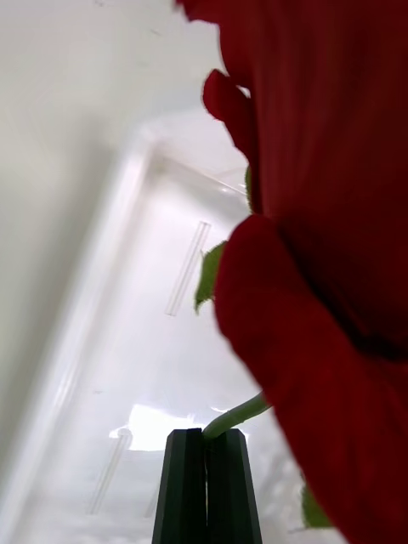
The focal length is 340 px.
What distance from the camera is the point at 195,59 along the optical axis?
22.6 centimetres

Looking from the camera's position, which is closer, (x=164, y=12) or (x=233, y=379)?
(x=164, y=12)

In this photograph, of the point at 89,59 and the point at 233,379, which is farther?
the point at 233,379

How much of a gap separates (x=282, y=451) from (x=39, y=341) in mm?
243

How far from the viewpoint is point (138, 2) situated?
0.209m

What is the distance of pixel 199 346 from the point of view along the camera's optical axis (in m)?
0.272

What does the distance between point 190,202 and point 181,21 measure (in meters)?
0.118

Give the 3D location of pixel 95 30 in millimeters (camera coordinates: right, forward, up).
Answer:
(-64, 205, 151)

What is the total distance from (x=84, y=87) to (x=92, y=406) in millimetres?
225

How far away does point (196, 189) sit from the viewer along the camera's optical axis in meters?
0.245

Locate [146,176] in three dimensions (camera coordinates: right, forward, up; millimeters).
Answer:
(-37, 232, 67)

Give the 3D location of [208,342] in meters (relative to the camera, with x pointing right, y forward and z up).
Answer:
(0.007, 0.274, -0.057)

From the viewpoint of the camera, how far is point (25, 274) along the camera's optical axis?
22.1cm

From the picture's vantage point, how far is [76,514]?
27.0 centimetres

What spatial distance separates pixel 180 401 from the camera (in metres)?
0.277

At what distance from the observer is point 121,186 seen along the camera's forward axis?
0.228 meters

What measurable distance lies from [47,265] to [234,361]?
16.6 cm

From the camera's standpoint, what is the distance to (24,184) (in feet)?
0.689

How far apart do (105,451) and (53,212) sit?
0.191m
